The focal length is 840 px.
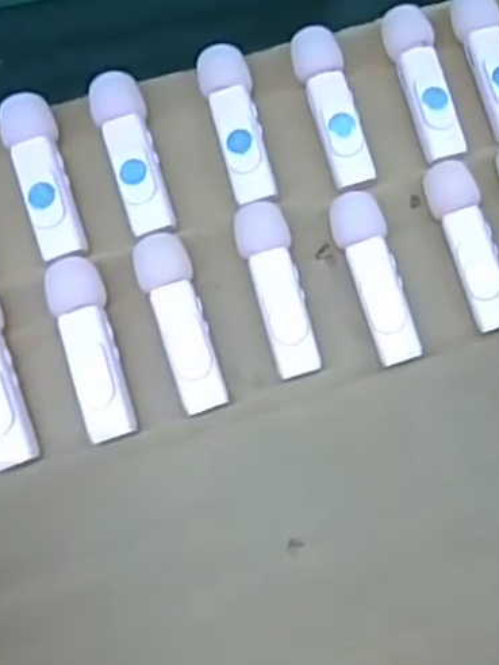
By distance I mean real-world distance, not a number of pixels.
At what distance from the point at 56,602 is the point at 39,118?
0.168 metres

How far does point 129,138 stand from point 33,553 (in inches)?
5.77

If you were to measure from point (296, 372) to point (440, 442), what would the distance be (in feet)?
0.186

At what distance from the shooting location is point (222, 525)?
30.1cm

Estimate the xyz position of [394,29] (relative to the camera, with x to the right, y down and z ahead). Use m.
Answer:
(0.057, -0.121, 0.320)

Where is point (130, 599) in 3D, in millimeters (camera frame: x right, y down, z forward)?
(-38, 86, 298)

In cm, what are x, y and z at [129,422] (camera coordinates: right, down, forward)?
(-4.0, 2.9, 30.2)

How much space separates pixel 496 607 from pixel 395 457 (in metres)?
0.059

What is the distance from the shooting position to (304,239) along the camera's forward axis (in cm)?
31.9

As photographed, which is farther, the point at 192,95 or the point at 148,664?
the point at 192,95

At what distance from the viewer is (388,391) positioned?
0.996 ft

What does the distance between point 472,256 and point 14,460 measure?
173 millimetres

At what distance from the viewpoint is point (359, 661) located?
0.291m

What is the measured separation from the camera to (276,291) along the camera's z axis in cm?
30.2

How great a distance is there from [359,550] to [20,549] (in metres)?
0.113

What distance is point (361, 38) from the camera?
330 millimetres

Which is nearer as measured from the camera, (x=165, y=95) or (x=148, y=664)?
(x=148, y=664)

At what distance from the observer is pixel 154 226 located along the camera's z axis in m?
0.309

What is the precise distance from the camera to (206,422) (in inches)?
12.03

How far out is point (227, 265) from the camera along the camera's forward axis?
0.318 m
